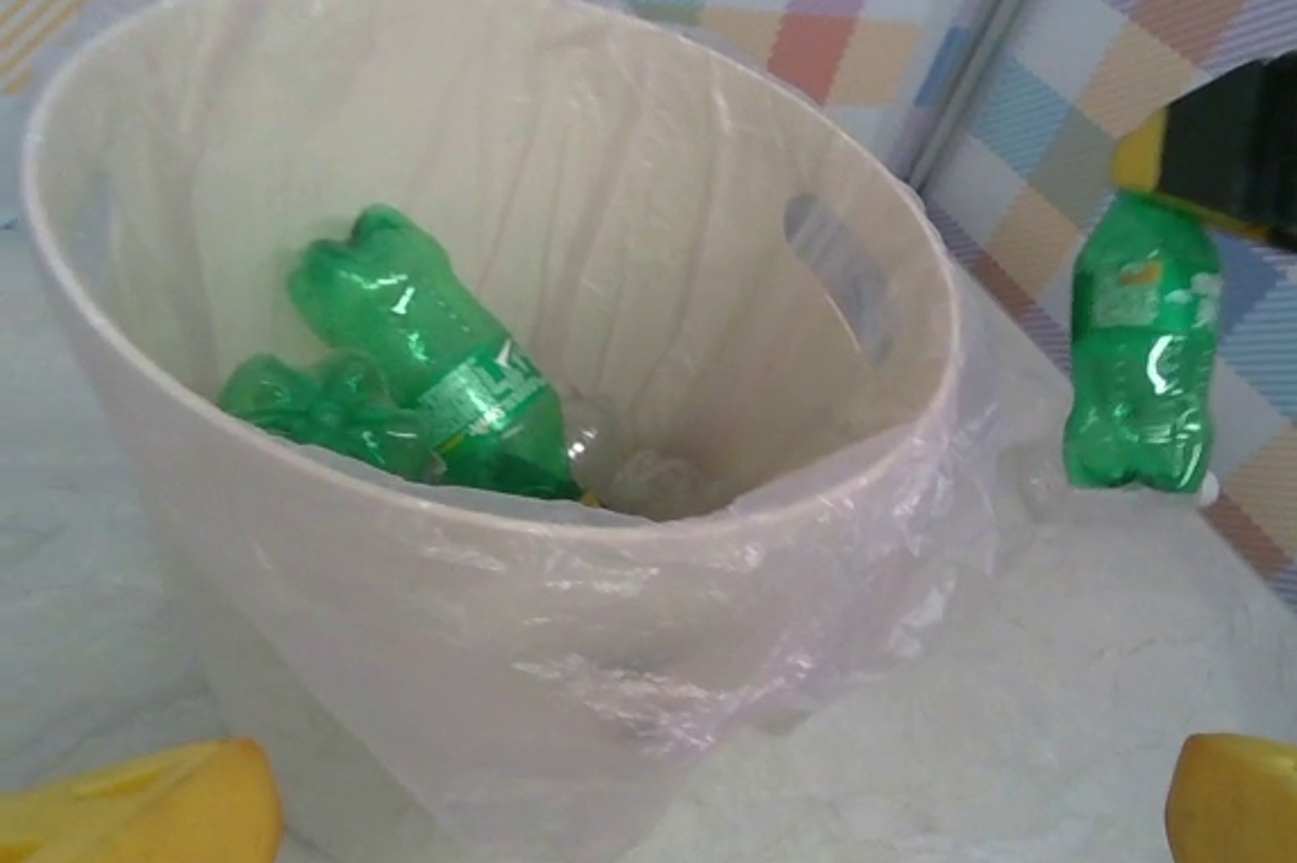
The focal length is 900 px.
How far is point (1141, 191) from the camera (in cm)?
37.3
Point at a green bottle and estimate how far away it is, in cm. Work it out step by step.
Position in the image: (1148, 271)
Edges: (1135, 481), (1152, 200)
Span in the image = √((1152 − 1135)² + (481 − 200)²) = 282 px
Physical span ≈ 12.0 cm
Depth = focal length × physical span / span in the image = 900 × 12.0 / 282 = 38.3 cm
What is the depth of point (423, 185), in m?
0.380
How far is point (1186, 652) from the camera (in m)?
0.640
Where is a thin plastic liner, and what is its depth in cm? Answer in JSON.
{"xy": [482, 680], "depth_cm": 18.1}
